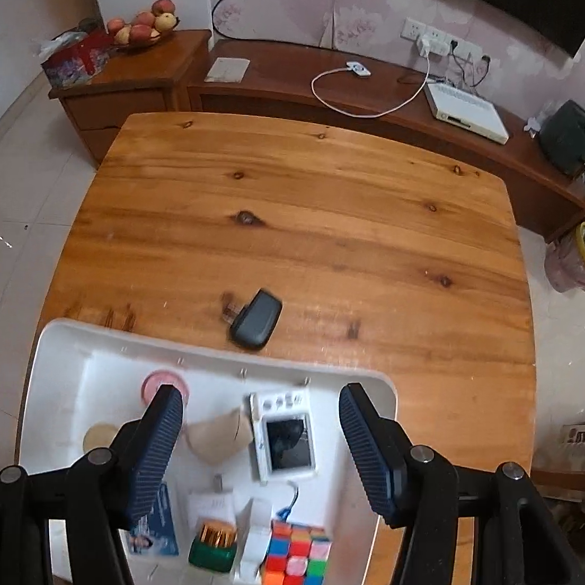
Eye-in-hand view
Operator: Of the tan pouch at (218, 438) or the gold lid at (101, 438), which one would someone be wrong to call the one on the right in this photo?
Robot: the gold lid
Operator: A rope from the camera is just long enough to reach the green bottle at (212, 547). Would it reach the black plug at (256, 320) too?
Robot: no
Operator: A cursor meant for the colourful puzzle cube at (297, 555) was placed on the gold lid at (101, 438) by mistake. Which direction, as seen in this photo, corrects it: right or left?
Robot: right
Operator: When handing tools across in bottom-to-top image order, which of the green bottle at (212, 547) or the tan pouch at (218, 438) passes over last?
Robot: the tan pouch
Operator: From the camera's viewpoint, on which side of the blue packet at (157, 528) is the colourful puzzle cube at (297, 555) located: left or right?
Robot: right
